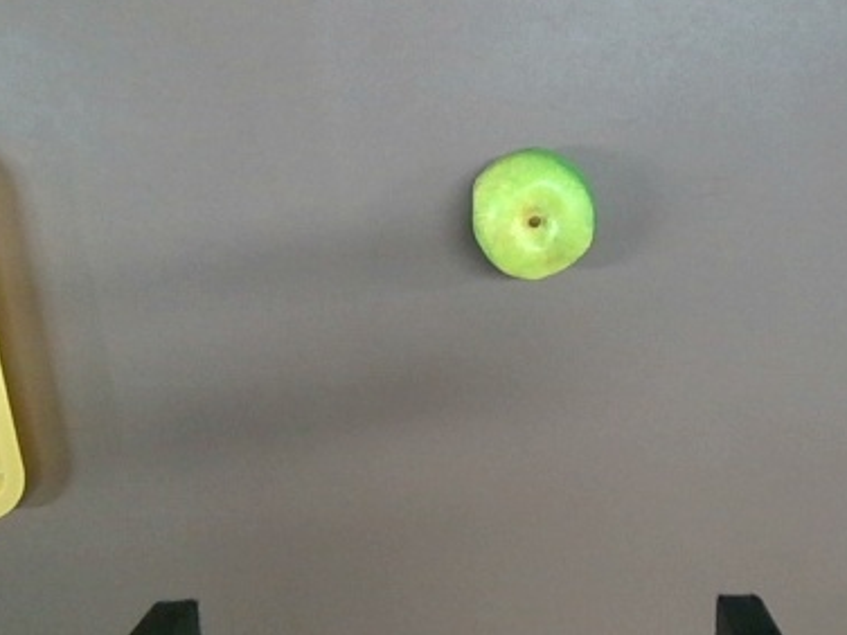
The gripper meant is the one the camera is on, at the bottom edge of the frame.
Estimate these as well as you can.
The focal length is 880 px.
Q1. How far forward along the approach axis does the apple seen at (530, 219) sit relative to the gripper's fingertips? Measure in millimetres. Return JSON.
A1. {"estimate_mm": 362}

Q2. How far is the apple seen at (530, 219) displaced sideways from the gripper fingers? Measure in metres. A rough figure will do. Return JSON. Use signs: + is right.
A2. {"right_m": 0.02}

